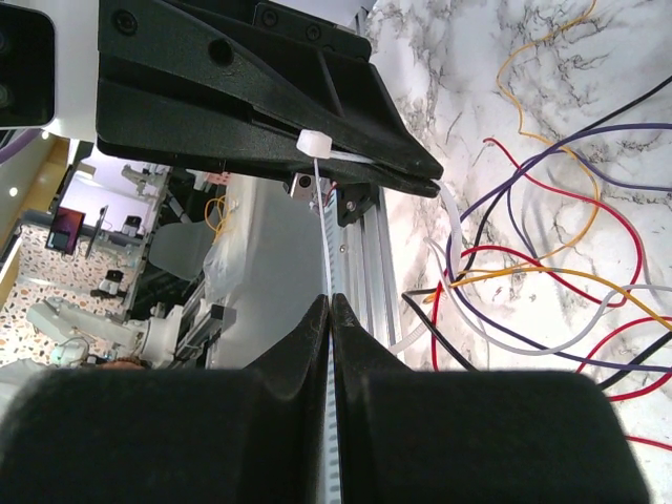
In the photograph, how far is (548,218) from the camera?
26.7 cm

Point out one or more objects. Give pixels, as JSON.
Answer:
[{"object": "wires", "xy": [567, 272]}]

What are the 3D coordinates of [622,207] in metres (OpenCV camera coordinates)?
(0.160, -0.026, 0.229)

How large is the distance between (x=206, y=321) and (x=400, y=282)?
0.579 meters

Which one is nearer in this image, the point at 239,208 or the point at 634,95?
the point at 634,95

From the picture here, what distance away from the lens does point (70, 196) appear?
3417 mm

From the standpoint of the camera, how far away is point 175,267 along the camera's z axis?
2204 mm

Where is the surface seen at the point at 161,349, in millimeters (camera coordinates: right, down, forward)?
(-428, 229, 991)

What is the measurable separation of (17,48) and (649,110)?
303mm

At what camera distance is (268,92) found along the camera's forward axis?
131 mm

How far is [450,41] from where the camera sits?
425 millimetres

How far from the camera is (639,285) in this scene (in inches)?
8.27

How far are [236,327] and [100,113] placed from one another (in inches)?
25.22

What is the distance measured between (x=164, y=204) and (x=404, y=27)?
3454 millimetres

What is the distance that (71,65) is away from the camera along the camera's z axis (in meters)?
0.151

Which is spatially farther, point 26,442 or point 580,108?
point 580,108

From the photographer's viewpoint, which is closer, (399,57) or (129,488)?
(129,488)

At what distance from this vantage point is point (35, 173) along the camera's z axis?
3749 millimetres
